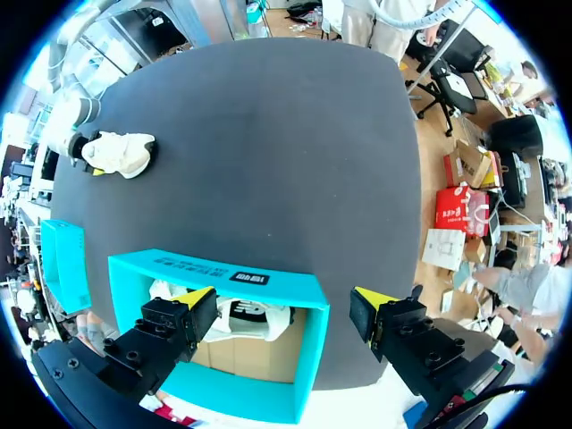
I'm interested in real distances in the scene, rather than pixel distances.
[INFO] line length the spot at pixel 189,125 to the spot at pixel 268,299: 40.9 cm.
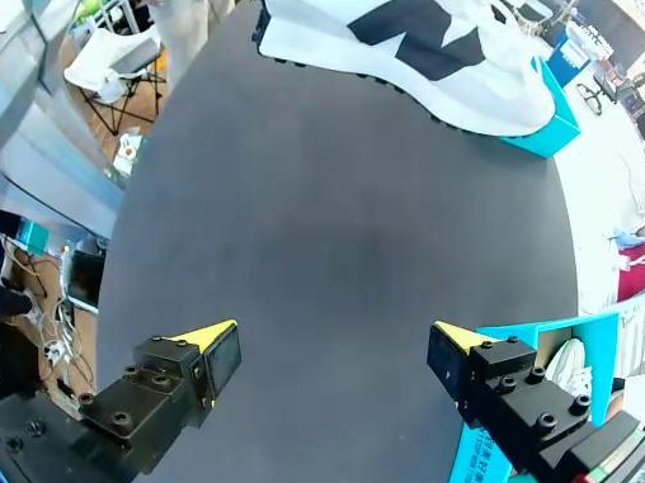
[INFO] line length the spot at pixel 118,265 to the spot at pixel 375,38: 48.4 cm.
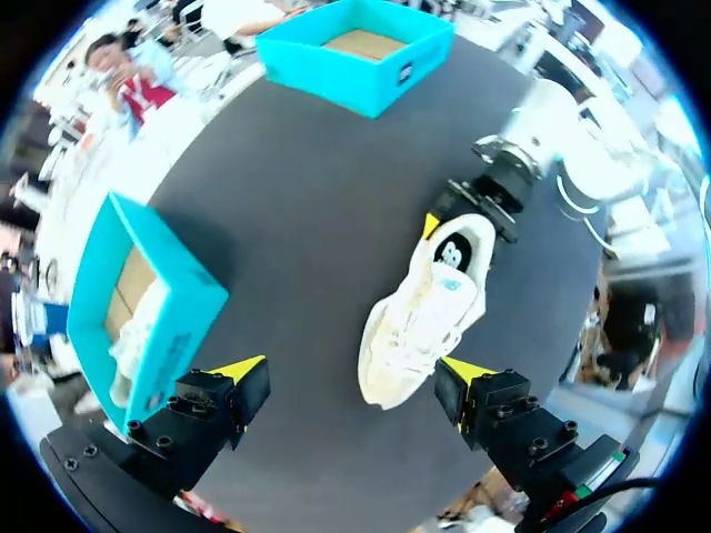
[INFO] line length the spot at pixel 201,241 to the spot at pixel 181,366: 22.9 cm.
